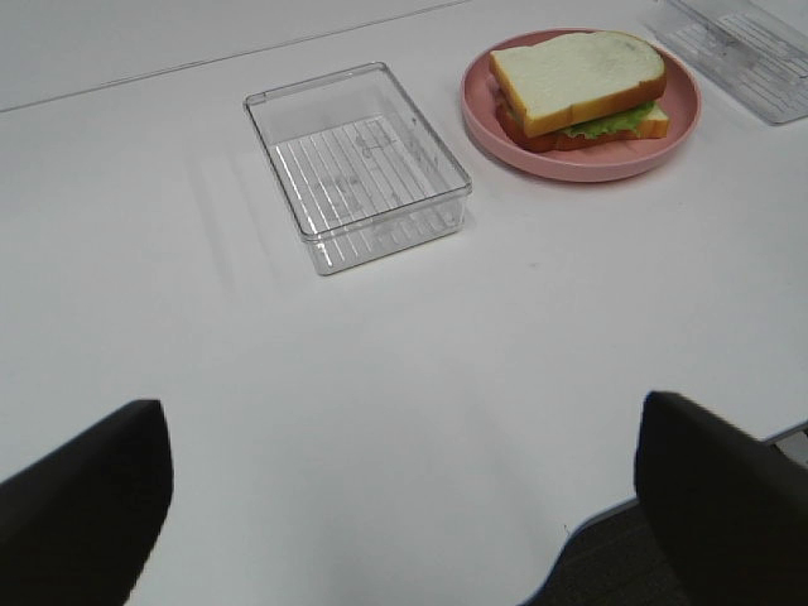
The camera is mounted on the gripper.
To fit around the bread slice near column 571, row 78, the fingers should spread 14 centimeters.
